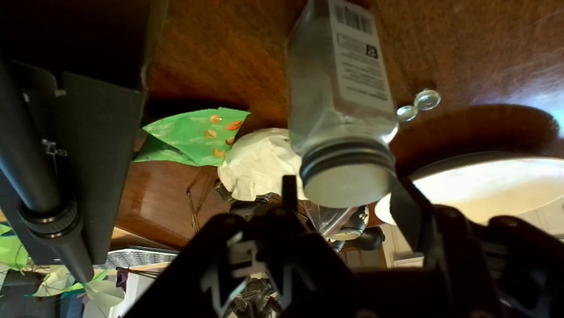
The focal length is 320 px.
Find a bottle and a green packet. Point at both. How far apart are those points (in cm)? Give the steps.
Bottle: pixel (314, 88), depth ≈ 15.3 cm
Green packet: pixel (193, 137), depth ≈ 26.8 cm
Offset in the image plane ≈ 9.1 cm
Depth offset = 26.8 - 15.3 = 11.5 cm
Distance = √(offset in the image plane² + depth offset²) = √(9.1² + 11.5²) = 14.7 cm
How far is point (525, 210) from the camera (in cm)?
42.3
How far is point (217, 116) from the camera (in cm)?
26.1
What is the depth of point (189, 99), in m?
0.255
